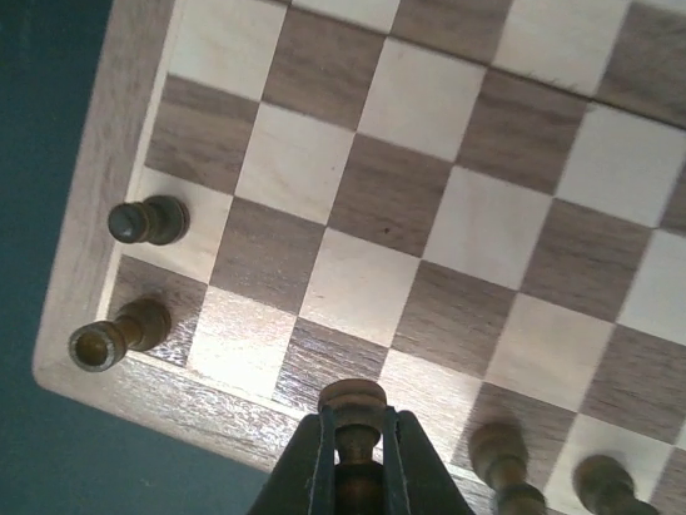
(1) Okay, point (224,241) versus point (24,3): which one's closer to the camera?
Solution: Point (224,241).
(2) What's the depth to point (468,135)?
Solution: Approx. 0.144 metres.
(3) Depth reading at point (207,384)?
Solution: Approx. 0.161 metres.
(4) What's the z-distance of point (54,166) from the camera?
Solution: Approx. 0.183 metres.
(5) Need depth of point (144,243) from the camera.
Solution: Approx. 0.158 metres.
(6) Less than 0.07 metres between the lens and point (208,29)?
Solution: No.
